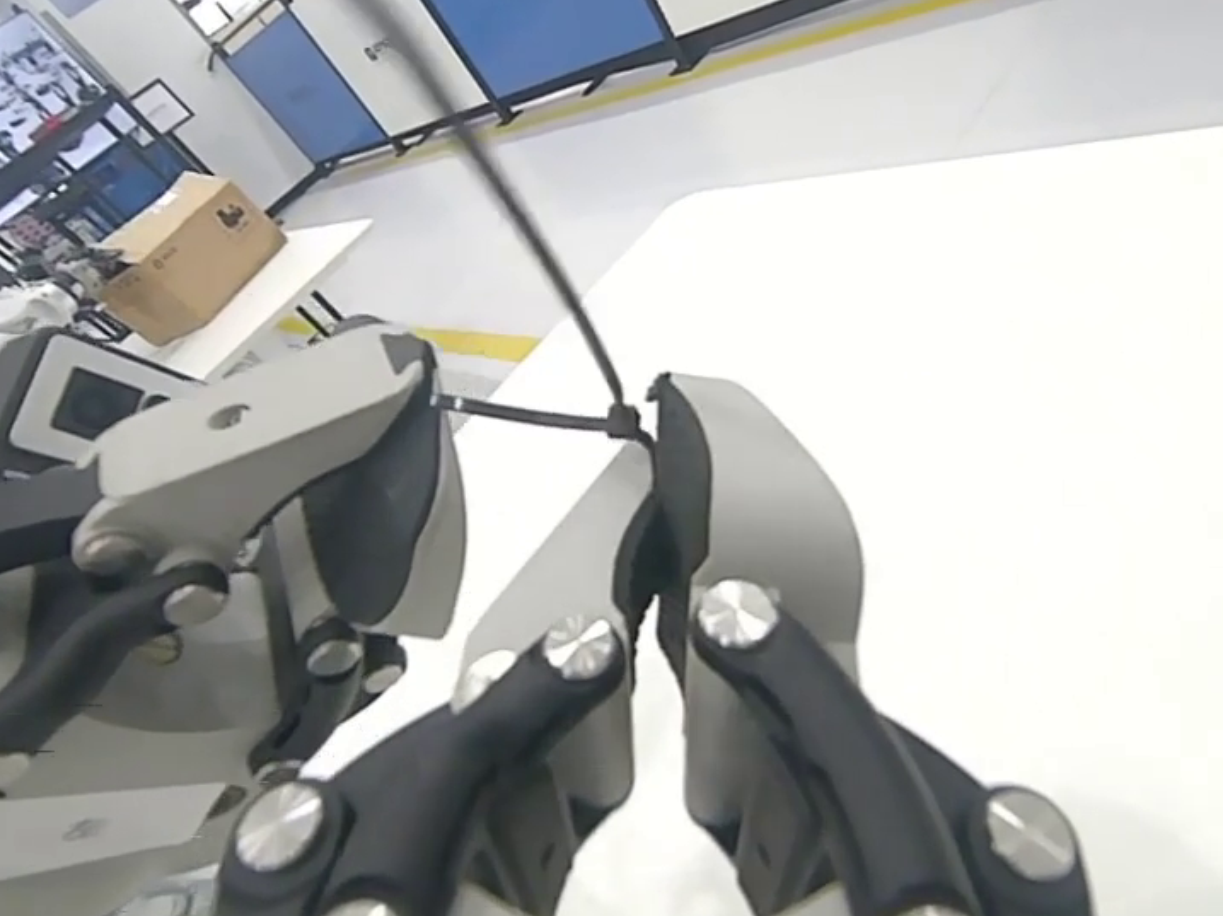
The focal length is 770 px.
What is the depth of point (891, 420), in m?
0.386
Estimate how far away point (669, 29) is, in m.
3.002
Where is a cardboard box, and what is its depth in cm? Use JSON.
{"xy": [195, 249], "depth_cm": 156.2}
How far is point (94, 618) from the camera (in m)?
0.112
